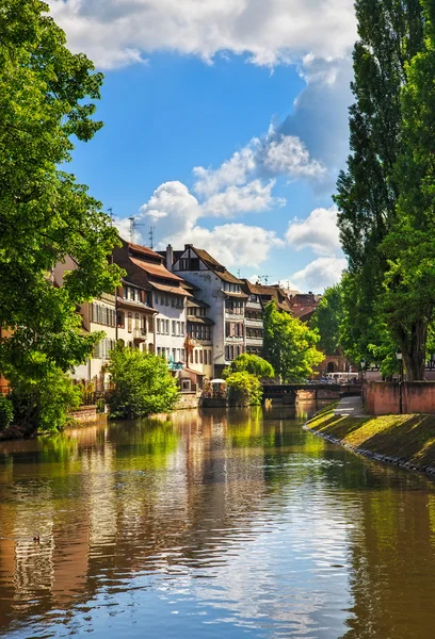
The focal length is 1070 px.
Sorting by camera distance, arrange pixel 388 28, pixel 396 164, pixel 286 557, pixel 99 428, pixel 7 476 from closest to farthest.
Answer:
pixel 286 557, pixel 7 476, pixel 396 164, pixel 388 28, pixel 99 428

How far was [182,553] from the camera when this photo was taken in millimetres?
20328

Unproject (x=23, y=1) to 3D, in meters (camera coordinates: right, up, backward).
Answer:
(-4.78, 7.87, -26.41)

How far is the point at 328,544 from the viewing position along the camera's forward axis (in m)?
21.0

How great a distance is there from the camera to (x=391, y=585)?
17.1m

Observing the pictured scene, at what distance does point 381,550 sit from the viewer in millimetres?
20219

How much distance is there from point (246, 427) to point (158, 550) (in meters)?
50.7

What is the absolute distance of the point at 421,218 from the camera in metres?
40.3

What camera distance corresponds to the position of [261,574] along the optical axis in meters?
18.1

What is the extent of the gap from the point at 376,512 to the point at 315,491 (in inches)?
198

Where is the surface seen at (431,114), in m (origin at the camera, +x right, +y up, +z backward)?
(7.86, 7.55, -39.28)

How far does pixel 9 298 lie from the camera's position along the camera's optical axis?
2702cm

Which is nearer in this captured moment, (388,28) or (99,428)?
(388,28)

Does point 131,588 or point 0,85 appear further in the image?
point 0,85

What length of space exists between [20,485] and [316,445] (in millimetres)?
19674

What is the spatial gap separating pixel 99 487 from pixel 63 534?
937 cm

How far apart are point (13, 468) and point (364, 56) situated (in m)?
30.1

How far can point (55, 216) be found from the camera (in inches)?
1020

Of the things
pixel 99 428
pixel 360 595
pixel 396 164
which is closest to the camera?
pixel 360 595

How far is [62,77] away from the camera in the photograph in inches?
1297

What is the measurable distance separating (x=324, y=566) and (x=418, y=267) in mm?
20576

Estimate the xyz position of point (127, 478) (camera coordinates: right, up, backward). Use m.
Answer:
(-2.96, -5.23, -35.06)

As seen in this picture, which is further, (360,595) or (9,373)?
(9,373)
